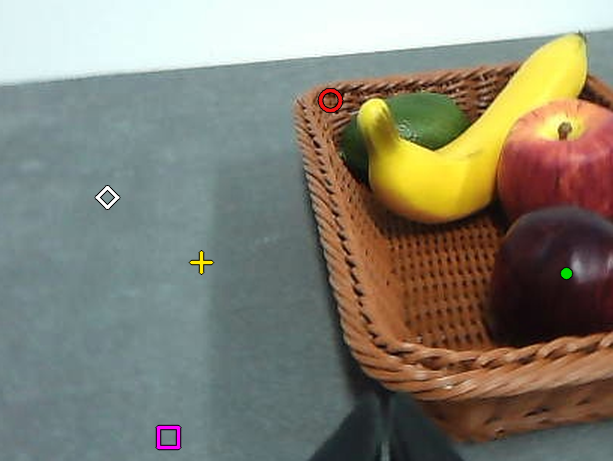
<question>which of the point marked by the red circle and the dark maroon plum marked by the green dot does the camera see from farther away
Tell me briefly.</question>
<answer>I'd go with the point marked by the red circle.</answer>
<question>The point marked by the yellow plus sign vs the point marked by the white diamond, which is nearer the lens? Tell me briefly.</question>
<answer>The point marked by the yellow plus sign.</answer>
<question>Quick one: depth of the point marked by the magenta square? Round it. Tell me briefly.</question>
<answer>Maybe 11 in.</answer>
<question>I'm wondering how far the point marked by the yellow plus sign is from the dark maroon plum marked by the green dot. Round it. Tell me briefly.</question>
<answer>They're about 8 in apart.</answer>
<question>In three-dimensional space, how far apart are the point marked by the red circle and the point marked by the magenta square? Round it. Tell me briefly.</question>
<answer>It comes to 10 in.</answer>
